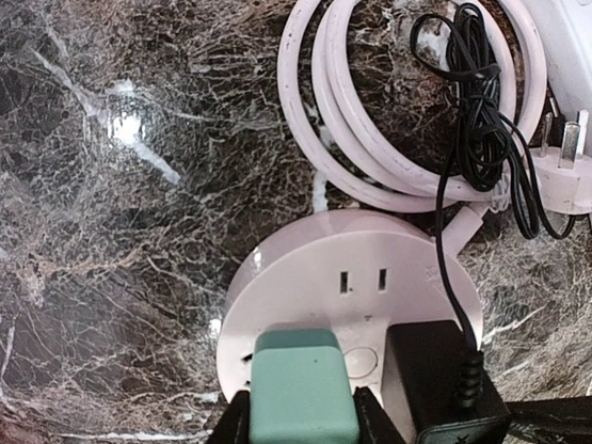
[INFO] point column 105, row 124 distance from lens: 12 centimetres
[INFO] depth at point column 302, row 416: 7 centimetres
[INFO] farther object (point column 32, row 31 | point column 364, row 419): point column 32, row 31
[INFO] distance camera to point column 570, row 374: 18 centimetres
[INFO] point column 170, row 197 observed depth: 13 centimetres
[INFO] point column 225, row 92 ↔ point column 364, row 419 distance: 11 centimetres
